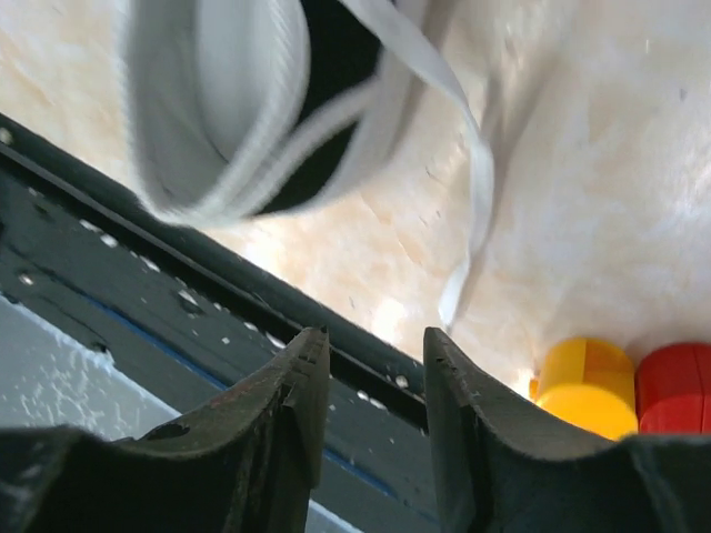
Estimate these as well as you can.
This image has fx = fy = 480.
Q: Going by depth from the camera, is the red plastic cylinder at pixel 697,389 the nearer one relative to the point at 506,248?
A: Yes
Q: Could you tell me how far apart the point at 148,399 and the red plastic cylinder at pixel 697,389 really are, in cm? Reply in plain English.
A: Around 35 cm, point to point.
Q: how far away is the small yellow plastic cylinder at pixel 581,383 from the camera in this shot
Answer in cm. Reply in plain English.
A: 17 cm, roughly.
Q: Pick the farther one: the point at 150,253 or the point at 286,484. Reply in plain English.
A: The point at 150,253 is more distant.
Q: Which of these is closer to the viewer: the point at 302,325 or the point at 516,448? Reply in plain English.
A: The point at 516,448.
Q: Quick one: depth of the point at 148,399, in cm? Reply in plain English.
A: Roughly 37 cm.
